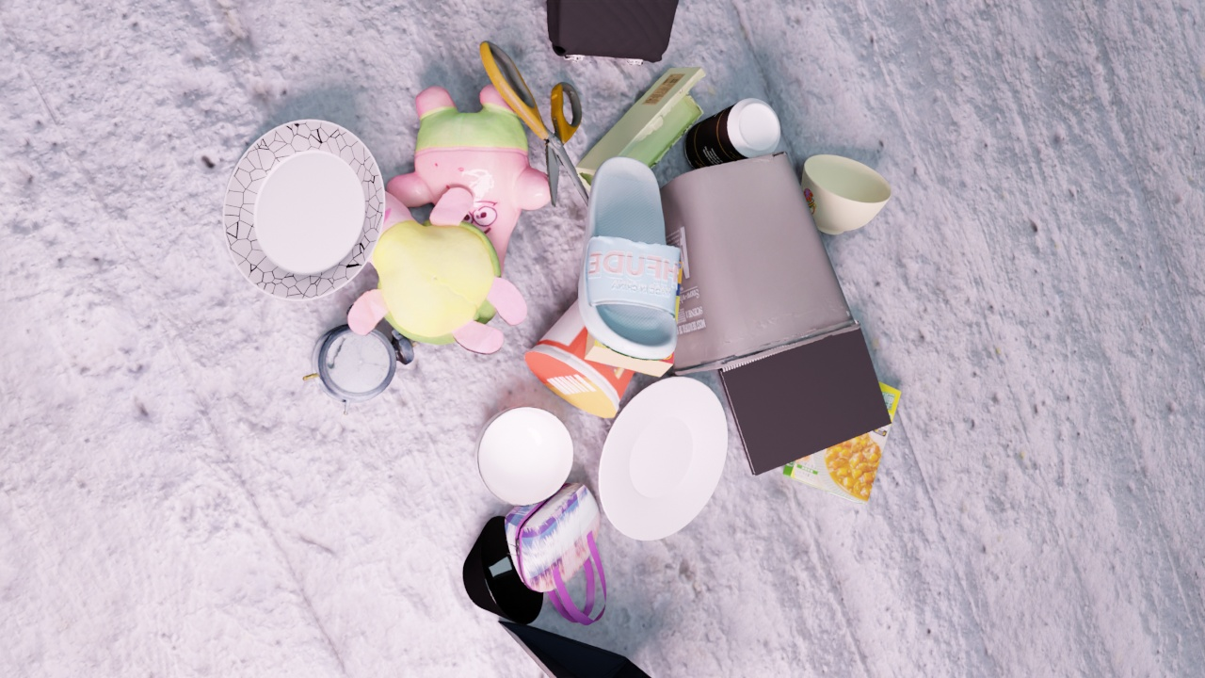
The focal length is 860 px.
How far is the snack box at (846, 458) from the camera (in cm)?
118.3
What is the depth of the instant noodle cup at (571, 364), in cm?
101.1
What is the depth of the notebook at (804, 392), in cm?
114.4
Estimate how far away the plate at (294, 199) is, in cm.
89.9
